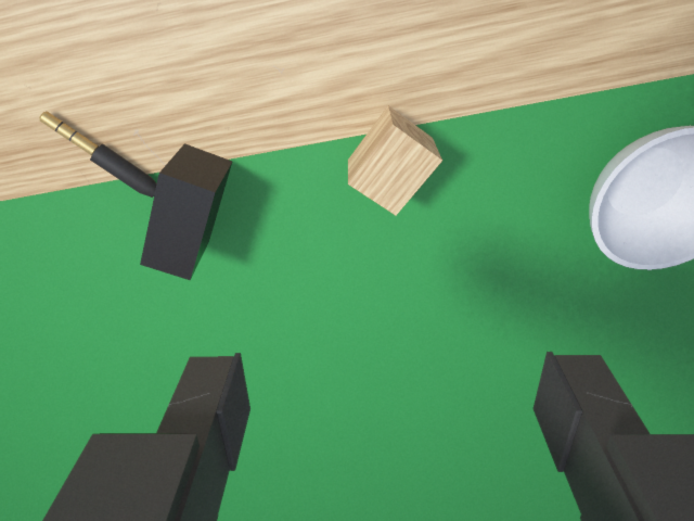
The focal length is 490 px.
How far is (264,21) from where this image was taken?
232mm

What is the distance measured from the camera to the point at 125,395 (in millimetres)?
371

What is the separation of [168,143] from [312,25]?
9.9 centimetres

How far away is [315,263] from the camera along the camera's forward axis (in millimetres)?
306

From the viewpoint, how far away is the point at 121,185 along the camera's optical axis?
10.95 inches

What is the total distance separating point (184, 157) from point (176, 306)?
116 mm

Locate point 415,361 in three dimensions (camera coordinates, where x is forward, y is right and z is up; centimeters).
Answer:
(35.0, 5.0, -7.3)

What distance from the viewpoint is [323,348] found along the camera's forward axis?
344 millimetres

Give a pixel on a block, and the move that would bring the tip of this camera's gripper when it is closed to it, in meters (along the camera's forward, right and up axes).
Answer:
(393, 161), offset (0.107, 0.011, 0.079)

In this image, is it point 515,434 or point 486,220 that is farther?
point 515,434

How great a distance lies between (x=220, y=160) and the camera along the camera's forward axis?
0.265 metres

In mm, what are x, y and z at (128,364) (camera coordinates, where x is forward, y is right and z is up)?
(353, -159, -75)

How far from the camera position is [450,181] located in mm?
276

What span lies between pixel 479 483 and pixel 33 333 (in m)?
0.376

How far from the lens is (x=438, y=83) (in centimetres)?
24.6

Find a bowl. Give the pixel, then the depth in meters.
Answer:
(647, 202), 0.278 meters

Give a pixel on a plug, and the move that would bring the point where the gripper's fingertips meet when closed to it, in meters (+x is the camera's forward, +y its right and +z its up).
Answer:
(104, 157), offset (0.131, -0.140, 0.086)

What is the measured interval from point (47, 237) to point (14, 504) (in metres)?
0.309

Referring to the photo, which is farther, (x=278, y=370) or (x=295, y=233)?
(x=278, y=370)

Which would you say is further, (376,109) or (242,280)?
(242,280)
